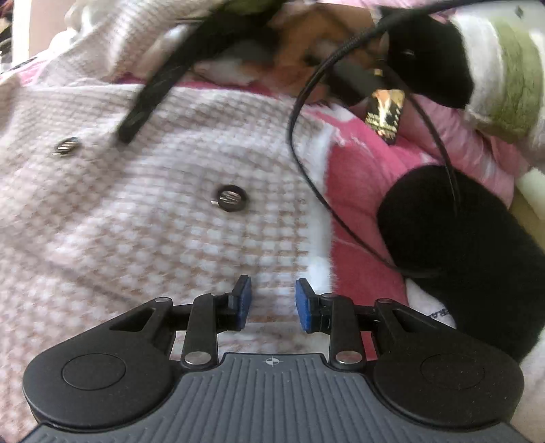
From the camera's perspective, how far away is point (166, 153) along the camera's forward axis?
203 millimetres

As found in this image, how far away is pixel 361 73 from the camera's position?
15.6 centimetres

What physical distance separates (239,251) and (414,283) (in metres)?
0.164

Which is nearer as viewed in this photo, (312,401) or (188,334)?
(312,401)

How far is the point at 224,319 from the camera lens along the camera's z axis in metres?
0.096

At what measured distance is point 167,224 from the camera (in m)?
0.158

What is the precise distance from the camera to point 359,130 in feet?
1.260

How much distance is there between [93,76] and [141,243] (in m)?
0.348

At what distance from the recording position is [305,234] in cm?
18.4

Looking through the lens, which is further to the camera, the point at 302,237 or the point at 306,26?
the point at 302,237

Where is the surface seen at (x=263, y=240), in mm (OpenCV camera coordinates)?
(-7, 11, 172)

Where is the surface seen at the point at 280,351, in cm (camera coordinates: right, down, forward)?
(0.4, 7.0, 12.9)

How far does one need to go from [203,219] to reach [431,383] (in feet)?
0.519

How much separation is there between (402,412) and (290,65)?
0.176 metres

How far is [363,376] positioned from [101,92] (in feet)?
1.140

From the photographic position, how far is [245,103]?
0.878ft

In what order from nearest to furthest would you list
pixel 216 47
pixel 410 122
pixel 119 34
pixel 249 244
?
pixel 216 47 < pixel 249 244 < pixel 119 34 < pixel 410 122

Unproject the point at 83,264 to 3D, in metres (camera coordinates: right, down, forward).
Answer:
(-0.115, 0.024, 0.121)

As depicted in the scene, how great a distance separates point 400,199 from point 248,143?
17.5cm

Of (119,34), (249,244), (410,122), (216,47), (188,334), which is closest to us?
(188,334)

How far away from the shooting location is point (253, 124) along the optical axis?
0.256m

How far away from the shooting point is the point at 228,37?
4.45 inches

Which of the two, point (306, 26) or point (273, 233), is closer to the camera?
point (306, 26)
